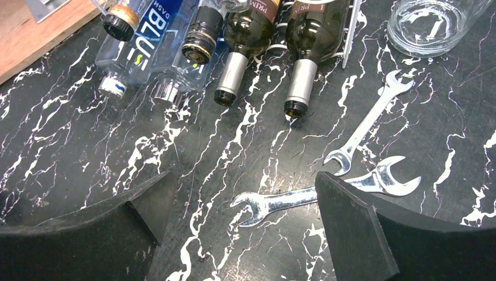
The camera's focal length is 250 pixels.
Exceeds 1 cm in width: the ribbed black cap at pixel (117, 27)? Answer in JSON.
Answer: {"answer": true}
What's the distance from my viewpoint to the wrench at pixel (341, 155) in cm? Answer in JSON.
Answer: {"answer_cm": 32.2}
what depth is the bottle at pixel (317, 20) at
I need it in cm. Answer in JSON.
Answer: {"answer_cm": 31.2}
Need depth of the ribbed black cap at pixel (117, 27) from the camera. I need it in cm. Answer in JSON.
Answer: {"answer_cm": 25.2}
